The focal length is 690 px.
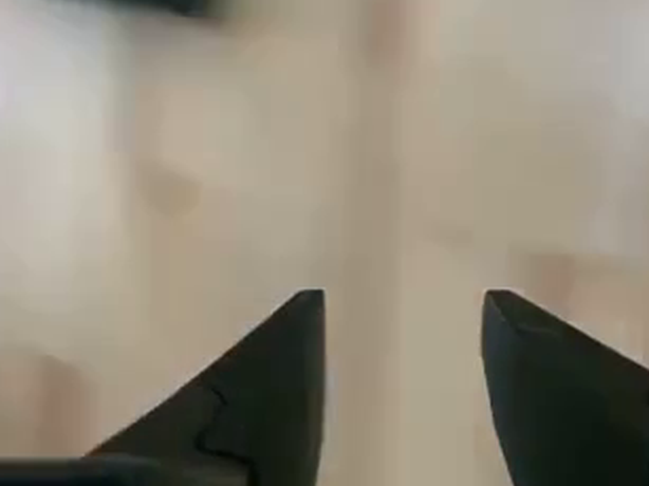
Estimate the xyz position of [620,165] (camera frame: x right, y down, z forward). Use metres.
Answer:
(0.117, -0.031, 0.266)

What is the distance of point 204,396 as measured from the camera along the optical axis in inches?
2.80

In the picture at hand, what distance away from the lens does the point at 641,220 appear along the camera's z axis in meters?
0.266

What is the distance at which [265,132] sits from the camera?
305 mm

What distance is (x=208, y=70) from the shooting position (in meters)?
0.310

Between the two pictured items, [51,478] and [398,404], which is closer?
[51,478]

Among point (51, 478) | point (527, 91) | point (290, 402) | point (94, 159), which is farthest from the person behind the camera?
point (94, 159)

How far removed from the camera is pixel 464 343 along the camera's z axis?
0.291 m

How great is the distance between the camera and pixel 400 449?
30.4 cm

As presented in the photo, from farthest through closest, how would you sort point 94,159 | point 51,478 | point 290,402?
point 94,159
point 290,402
point 51,478

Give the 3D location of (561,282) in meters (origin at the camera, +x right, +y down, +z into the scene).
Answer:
(0.096, 0.016, 0.277)

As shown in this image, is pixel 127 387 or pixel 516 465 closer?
pixel 516 465

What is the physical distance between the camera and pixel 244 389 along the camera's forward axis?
7.2 cm

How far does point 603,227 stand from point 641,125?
0.042m

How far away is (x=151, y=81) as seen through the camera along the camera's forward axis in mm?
318

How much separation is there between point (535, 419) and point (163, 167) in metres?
0.264

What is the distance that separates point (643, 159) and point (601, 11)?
61 mm

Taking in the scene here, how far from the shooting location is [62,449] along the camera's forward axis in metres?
0.353

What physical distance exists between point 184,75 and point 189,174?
0.150 feet

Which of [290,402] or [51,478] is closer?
[51,478]

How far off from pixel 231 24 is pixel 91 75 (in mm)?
75

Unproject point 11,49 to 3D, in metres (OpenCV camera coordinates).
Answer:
(-0.155, -0.096, 0.338)
